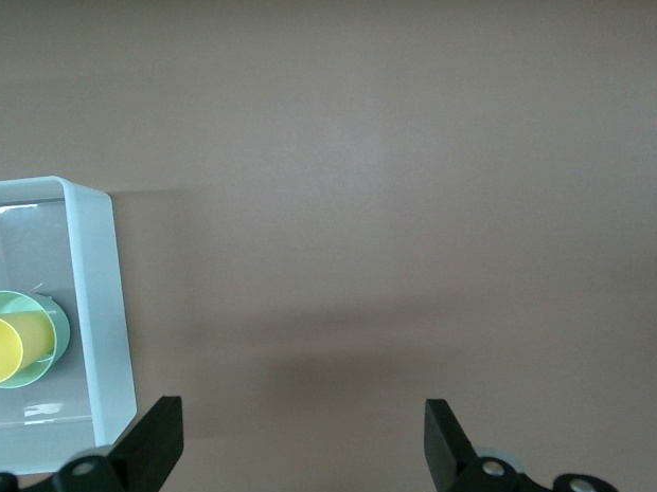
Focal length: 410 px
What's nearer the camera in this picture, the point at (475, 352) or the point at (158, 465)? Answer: The point at (158, 465)
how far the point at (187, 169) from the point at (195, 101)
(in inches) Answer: 3.5 inches
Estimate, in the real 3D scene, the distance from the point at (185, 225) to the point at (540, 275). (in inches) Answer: 18.4 inches
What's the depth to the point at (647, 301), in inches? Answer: 21.0 inches
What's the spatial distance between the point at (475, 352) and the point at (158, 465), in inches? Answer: 19.1 inches
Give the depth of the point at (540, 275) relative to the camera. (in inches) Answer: 21.0 inches
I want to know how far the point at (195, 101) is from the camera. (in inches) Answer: 20.6 inches
